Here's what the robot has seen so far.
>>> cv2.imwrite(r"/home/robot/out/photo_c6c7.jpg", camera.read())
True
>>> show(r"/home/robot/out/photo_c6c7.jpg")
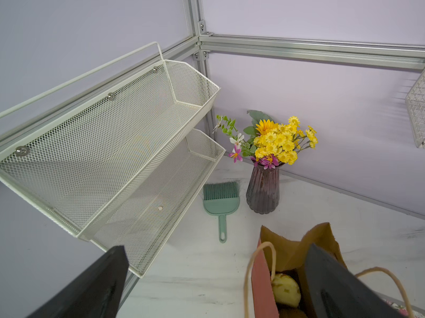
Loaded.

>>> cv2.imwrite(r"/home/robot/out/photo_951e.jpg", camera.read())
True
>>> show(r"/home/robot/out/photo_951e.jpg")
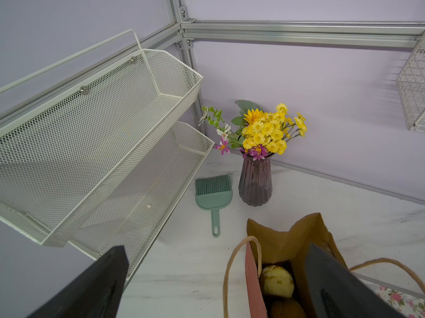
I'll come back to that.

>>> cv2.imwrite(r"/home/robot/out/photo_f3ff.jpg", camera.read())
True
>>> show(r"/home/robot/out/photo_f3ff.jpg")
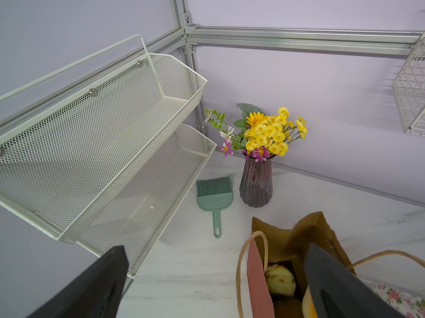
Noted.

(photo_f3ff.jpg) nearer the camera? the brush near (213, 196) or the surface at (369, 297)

the surface at (369, 297)

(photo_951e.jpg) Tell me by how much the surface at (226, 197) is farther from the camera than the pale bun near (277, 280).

about 22.5 cm

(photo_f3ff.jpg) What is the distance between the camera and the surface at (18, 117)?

about 25.2 cm

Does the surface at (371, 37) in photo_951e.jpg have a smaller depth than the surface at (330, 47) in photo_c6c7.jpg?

yes

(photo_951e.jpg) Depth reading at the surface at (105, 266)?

about 8.2 cm

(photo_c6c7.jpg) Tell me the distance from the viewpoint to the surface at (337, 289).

about 7.0 cm

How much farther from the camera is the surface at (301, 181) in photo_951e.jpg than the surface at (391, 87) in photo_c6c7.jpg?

21.8 cm

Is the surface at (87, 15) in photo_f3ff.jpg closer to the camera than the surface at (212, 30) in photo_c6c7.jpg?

yes

